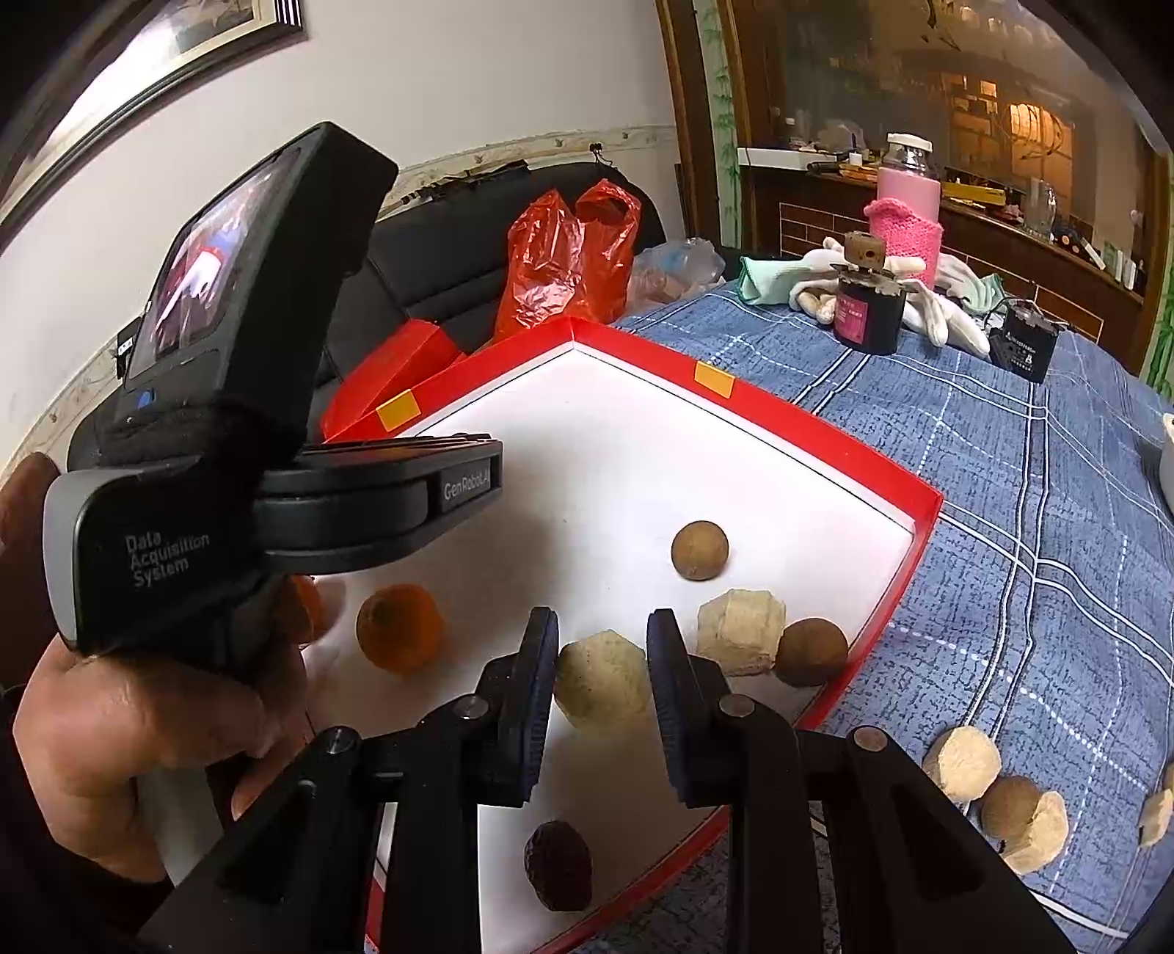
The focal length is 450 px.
the darker brown ball near (811, 652) depth (from camera) (centimeters)	12.7
pixel of the orange fruit	(400, 628)
brown round fruit pixel	(701, 551)
